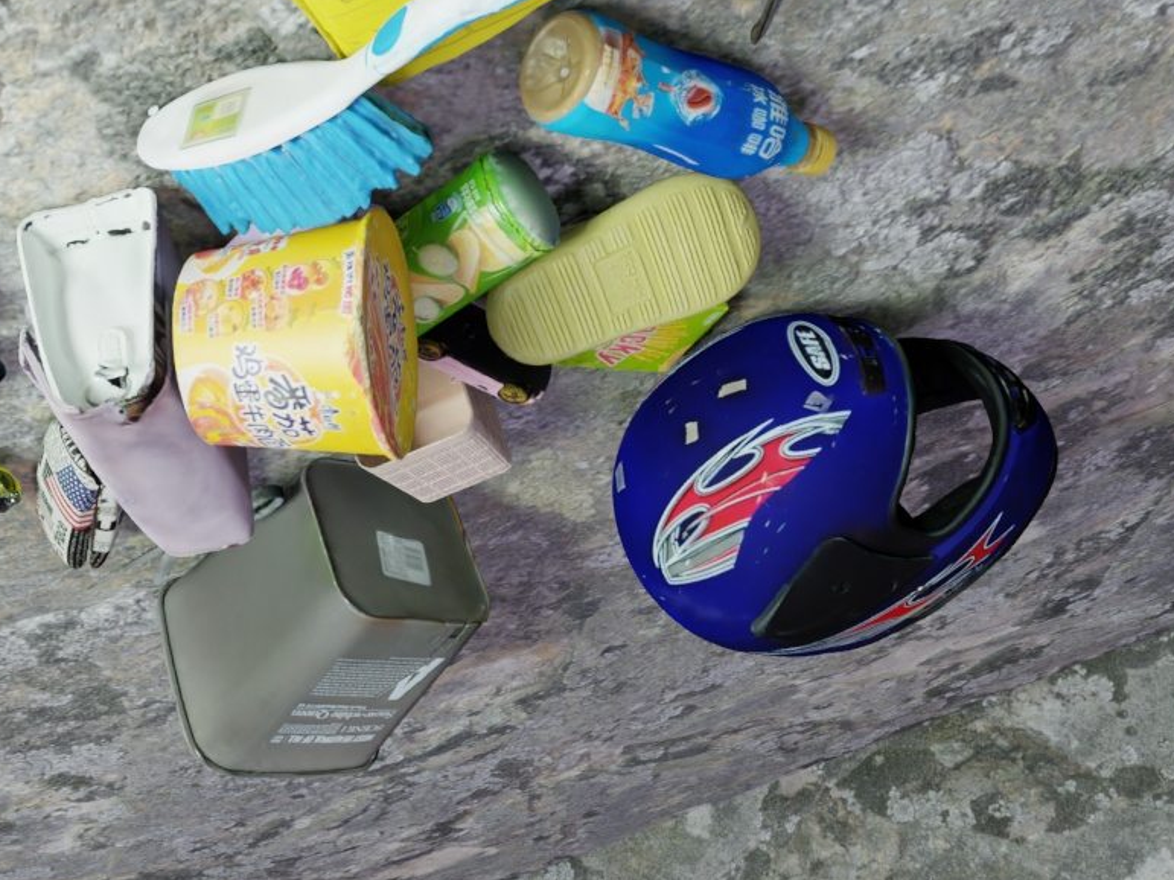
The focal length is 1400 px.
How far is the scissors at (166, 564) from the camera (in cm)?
106.3
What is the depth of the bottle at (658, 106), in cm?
79.5
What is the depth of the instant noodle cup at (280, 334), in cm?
77.1
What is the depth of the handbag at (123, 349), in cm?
83.0
